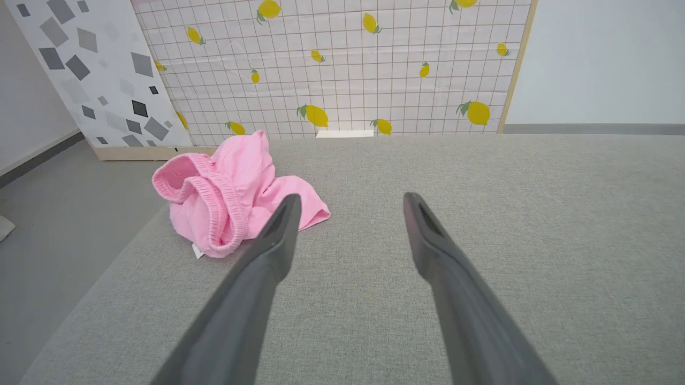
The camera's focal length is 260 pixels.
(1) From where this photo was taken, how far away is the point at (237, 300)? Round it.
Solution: Roughly 6cm.
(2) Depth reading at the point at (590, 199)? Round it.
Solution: Roughly 31cm.
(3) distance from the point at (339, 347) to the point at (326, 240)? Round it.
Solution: Roughly 11cm.
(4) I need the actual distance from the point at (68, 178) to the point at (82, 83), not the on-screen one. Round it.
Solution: Roughly 51cm.
